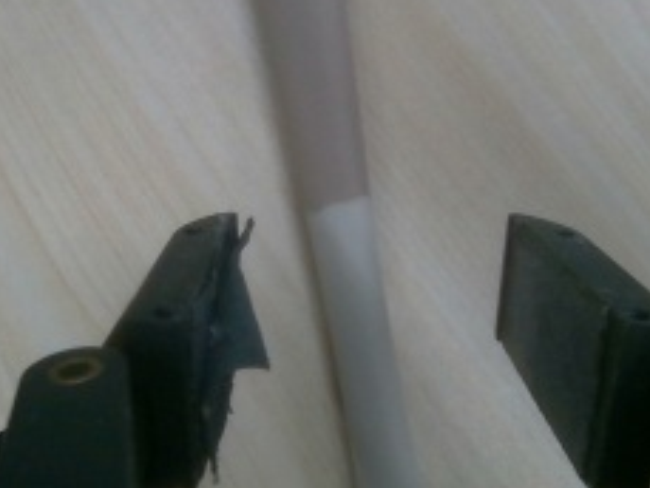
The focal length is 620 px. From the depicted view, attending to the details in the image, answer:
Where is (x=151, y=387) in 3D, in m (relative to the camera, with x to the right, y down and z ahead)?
(-0.020, 0.016, 0.071)

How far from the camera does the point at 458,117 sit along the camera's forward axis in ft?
0.546

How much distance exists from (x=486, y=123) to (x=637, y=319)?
0.342 feet

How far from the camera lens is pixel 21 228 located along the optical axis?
14.5cm

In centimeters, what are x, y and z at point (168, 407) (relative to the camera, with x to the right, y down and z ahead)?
(-1.8, 1.9, 7.2)

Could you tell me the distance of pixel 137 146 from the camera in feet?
0.501

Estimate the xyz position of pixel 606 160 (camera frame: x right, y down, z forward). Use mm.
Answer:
(77, -23, 170)

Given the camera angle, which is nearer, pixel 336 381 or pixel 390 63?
pixel 336 381

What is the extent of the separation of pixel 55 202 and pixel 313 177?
6.3cm

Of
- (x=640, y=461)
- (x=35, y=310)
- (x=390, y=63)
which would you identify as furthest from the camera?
(x=390, y=63)

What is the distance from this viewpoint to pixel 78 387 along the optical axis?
6.3cm

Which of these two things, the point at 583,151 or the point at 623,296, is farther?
the point at 583,151

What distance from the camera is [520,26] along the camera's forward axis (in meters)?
0.175

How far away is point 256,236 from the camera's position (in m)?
0.152

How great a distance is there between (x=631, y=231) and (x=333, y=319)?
84 mm

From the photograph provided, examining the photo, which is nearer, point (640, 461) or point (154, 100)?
point (640, 461)

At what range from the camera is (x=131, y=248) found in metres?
0.147

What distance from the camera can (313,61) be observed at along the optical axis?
16.4 cm

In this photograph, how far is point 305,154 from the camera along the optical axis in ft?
0.517

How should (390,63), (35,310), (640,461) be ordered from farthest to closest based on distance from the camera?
(390,63), (35,310), (640,461)

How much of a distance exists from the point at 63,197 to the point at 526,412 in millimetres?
123

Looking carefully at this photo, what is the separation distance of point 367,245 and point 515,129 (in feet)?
0.176

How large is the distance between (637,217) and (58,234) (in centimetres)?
14.9
